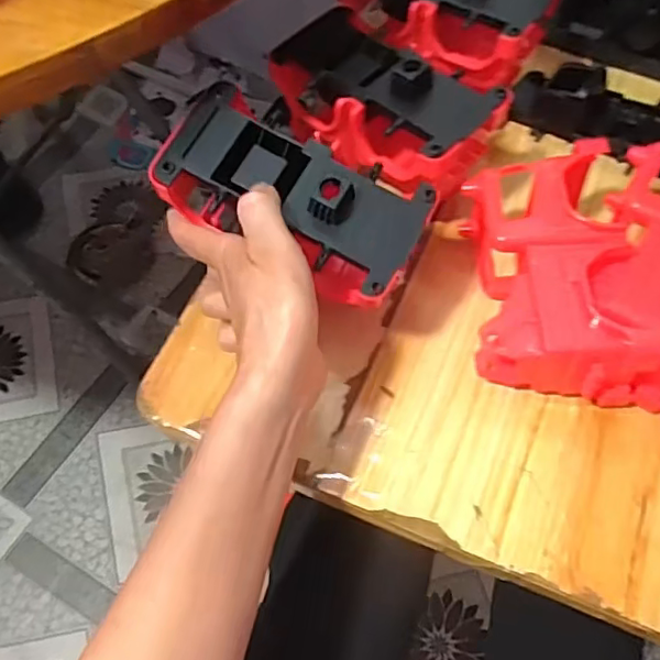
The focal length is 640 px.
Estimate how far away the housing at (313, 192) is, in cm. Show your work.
Opposite edges: (168, 137), (410, 260)
Physical span ≈ 16.0 cm
Apparent span = sqrt((410 - 168)^2 + (260 - 137)^2) = 271 px
Depth = focal length * physical span / apparent span = 640 * 16.0 / 271 = 37.8 cm
